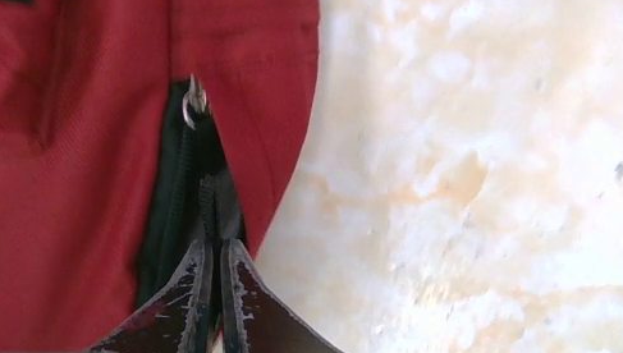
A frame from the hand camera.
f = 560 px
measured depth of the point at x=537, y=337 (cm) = 22.4
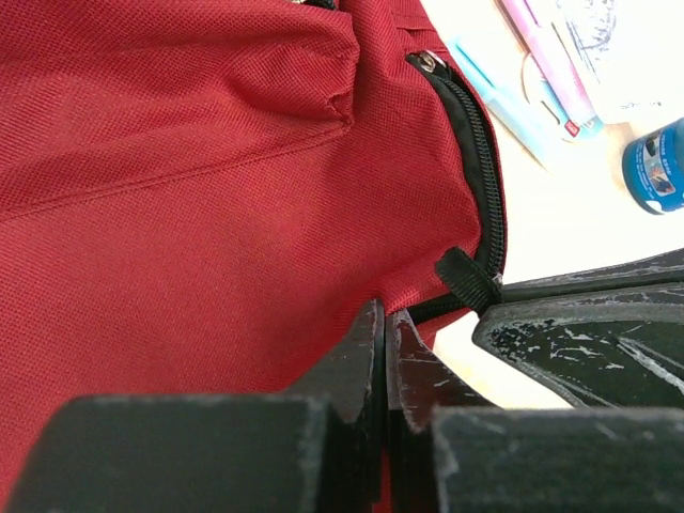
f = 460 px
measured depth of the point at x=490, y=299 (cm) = 13.0
